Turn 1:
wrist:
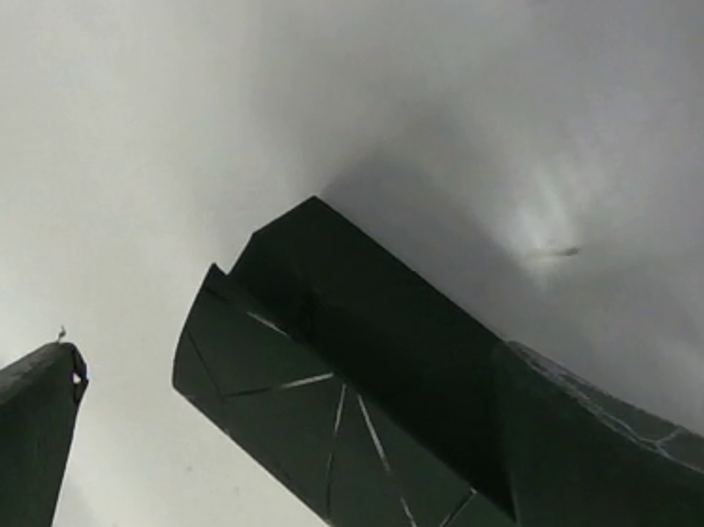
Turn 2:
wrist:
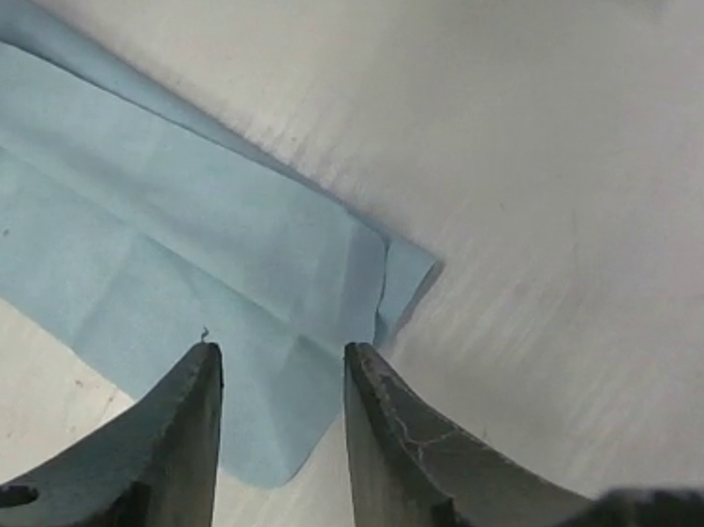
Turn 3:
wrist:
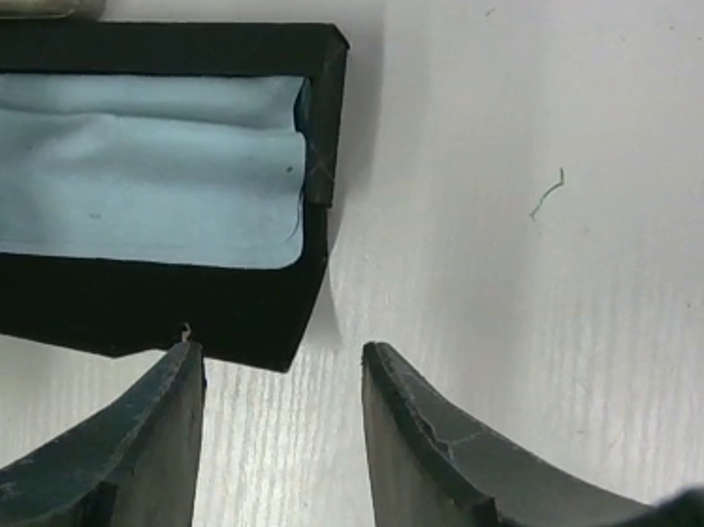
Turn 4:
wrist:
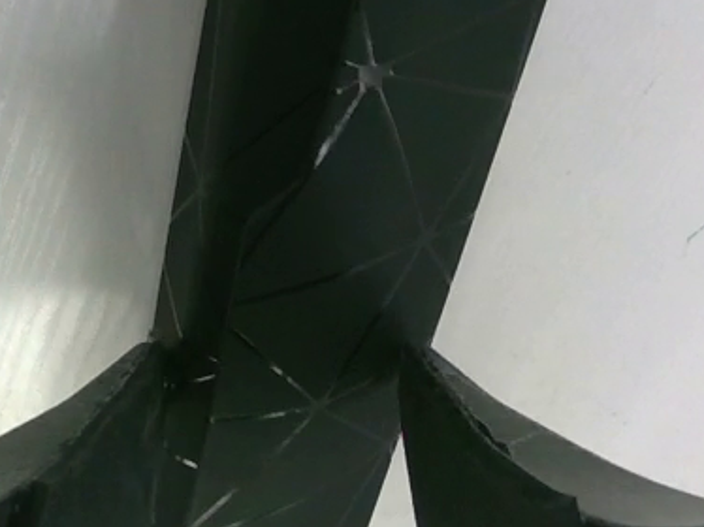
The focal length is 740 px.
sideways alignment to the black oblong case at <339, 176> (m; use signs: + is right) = 0.010
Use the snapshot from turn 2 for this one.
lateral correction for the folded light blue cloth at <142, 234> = left
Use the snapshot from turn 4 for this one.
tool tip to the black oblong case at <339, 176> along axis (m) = 0.012
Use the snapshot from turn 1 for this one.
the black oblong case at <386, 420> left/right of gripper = right
